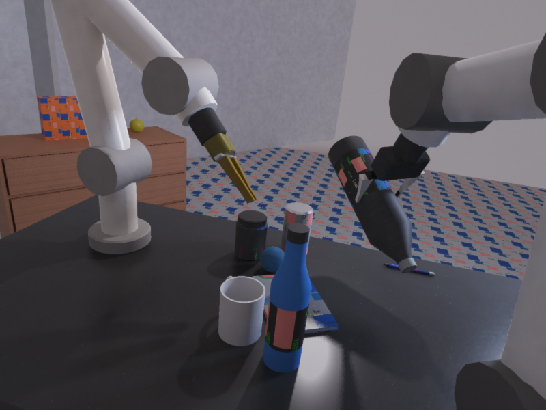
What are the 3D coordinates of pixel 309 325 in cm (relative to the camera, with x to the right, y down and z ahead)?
(6.5, 21.3, 66.9)

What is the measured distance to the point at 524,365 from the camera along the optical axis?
1.285ft

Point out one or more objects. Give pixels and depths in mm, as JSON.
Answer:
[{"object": "bottle", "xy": [374, 202], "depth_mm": 738}, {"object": "jar", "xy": [250, 235], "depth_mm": 839}, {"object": "ball", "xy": [271, 259], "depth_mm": 805}, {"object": "mug", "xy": [241, 314], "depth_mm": 597}]

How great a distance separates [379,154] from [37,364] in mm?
632

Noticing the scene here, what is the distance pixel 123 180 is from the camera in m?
0.79

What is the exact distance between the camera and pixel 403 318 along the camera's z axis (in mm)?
730

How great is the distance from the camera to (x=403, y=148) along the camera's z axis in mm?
640

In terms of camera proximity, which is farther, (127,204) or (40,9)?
(40,9)

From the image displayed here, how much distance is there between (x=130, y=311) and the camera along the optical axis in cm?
67.4

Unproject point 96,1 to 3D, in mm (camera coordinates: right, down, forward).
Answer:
(-322, -371, 689)

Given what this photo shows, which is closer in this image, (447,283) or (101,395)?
(101,395)

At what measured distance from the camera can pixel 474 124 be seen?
0.56 metres

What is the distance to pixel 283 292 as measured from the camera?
1.732 feet

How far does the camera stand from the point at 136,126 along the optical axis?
6.288 feet

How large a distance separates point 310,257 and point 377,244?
222mm

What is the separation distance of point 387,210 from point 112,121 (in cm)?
57.9

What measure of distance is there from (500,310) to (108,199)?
2.825ft

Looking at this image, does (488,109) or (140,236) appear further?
(140,236)
